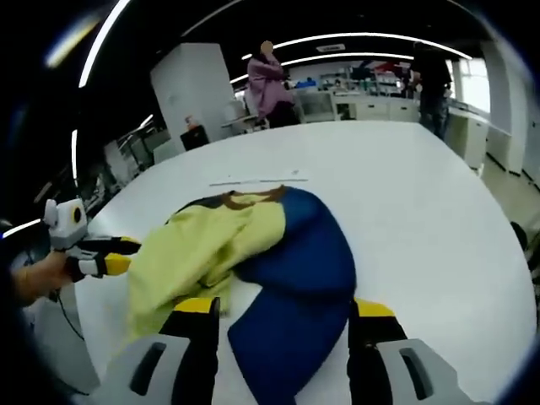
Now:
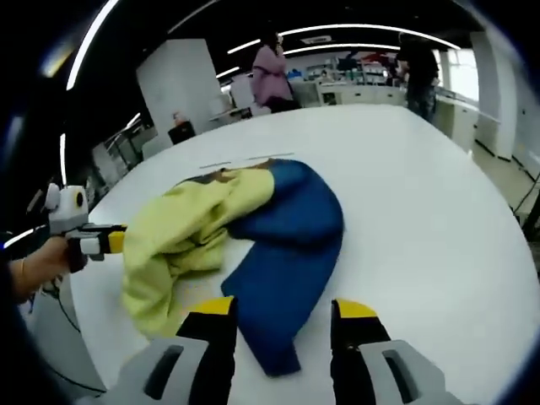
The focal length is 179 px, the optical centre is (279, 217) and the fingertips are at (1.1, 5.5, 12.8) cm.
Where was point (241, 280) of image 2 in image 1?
[247, 328]
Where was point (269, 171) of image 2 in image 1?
[281, 207]
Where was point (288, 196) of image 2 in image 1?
[299, 236]
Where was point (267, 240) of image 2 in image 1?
[275, 287]
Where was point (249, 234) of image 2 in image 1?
[257, 279]
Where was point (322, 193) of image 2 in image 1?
[334, 236]
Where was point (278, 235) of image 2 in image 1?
[288, 285]
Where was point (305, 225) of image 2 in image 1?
[315, 276]
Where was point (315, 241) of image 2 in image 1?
[325, 295]
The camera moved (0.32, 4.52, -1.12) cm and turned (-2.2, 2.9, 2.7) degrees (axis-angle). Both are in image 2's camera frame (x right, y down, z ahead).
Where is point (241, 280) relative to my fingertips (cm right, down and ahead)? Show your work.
Same point in image 1: (247, 328)
Lens distortion: too large to triangulate
Depth by eye ≈ 16.4 cm
Right of the camera ≈ -3.7 cm
Down from the camera ≈ 6.1 cm
Offset = (right, down, depth) - fingertips = (-3.7, 6.1, 16.4) - (1.1, 5.5, 12.8) = (-4.8, 0.6, 3.6) cm
Would closing now pinch that exact spot? no
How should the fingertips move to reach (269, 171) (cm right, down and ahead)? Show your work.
Same point in image 1: (281, 207)
Lens distortion: small
Corrected for the turn = (281, 207) rotated by (2.2, -2.9, -2.7) degrees = (271, 200)
Parallax in y = 200 - 171 = 29 px
Pixels from centre = 200 - 217 = -17 px
Depth = (focal length * move down - pixels from centre * move ahead) / parallax = (179 * 4.52 - (-17) * (-1.12)) / 29 = (809.08 - 19.04) / 29 = 790.04 / 29 = 27.2 cm
Right of the camera ≈ -1.6 cm
Down from the camera ≈ -7.2 cm
Offset = (right, down, depth) - fingertips = (-1.6, -7.2, 27.2) - (1.1, 5.5, 12.8) = (-2.7, -12.7, 14.4) cm
Would closing now pinch that exact spot? no
